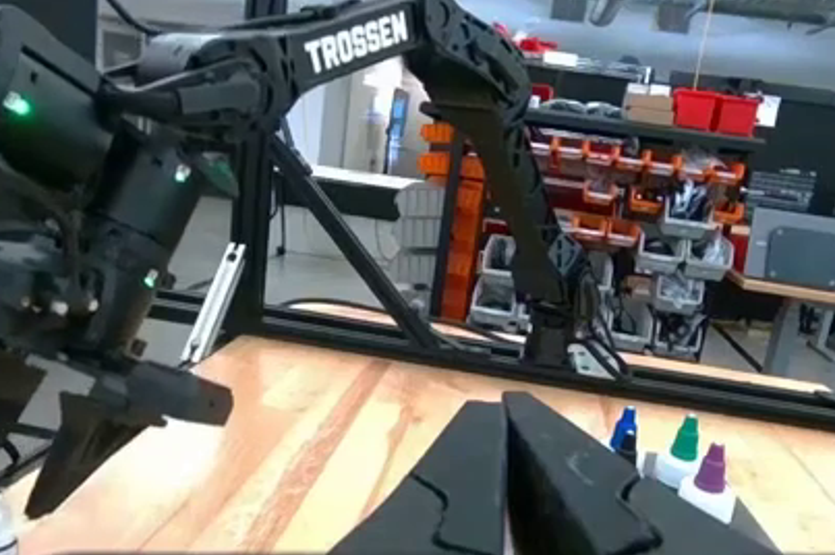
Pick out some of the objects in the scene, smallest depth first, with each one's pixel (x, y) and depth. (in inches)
red plastic bin: [734, 114], 85.8 in
red plastic bin: [693, 108], 86.6 in
cardboard box: [655, 98], 87.6 in

